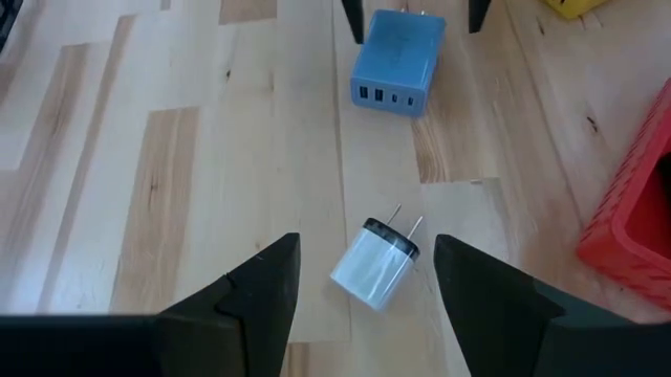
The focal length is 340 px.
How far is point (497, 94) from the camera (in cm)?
20.8
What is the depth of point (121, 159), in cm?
22.2
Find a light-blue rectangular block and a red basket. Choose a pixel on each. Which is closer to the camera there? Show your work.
Light-blue rectangular block: pixel (392, 74), depth: about 19.1 cm
Red basket: pixel (625, 241), depth: about 11.4 cm
Depths: 11.4 < 19.1
Answer: red basket
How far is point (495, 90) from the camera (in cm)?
21.0
